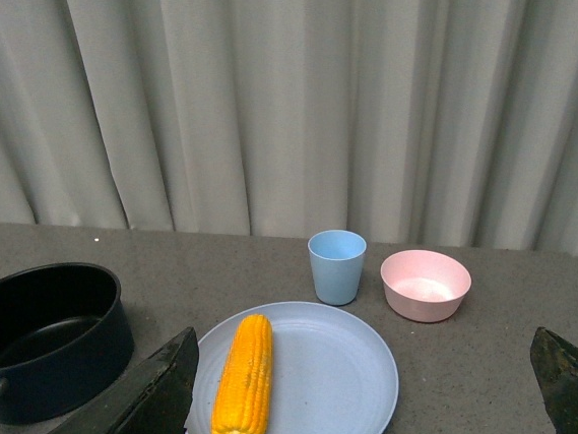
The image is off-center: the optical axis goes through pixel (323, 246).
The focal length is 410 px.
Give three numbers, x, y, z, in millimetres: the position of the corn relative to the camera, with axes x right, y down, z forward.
-74, 145, 357
